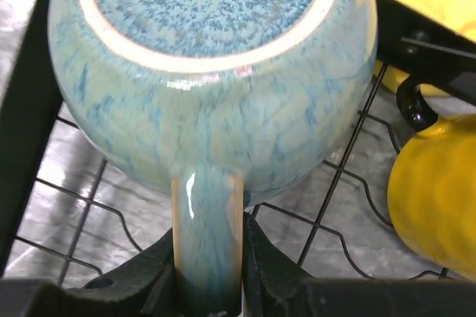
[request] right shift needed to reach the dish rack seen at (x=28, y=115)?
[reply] no
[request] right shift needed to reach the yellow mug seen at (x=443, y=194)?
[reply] yes
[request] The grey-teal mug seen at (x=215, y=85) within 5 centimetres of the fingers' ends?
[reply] no
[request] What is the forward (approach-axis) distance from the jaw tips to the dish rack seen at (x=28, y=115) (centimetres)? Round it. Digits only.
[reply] 4
